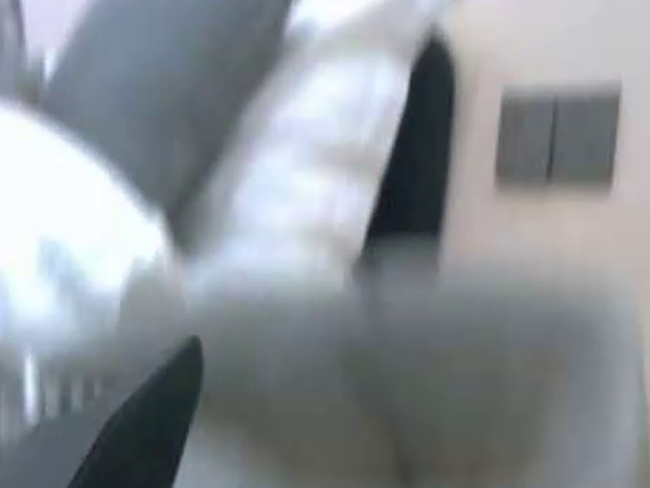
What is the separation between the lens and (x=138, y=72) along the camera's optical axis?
87.4 cm

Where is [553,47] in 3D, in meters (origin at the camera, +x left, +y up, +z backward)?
(-0.291, 0.188, -0.863)

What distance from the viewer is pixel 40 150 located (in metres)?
0.603

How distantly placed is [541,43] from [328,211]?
32.0cm

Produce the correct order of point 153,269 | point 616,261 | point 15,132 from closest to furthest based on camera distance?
point 153,269
point 15,132
point 616,261

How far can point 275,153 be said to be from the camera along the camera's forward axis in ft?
2.968

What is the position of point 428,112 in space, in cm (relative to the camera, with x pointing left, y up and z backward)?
(-14.6, 13.8, -96.9)

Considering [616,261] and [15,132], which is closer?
[15,132]

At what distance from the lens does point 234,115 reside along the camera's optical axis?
922 millimetres

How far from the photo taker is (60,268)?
20.95 inches

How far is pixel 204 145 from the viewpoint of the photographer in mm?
904

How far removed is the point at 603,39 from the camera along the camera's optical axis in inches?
31.79

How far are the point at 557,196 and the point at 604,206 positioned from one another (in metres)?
0.068

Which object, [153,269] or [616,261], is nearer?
[153,269]

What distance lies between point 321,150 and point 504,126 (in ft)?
0.801

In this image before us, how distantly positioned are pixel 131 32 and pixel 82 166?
34.0 centimetres

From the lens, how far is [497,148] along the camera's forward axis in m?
0.921

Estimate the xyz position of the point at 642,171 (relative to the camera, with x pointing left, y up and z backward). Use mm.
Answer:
(-361, 63, -754)

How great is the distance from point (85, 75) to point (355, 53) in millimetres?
332

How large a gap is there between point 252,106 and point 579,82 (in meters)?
0.417

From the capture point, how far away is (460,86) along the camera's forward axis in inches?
38.76

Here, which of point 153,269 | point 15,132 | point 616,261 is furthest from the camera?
point 616,261
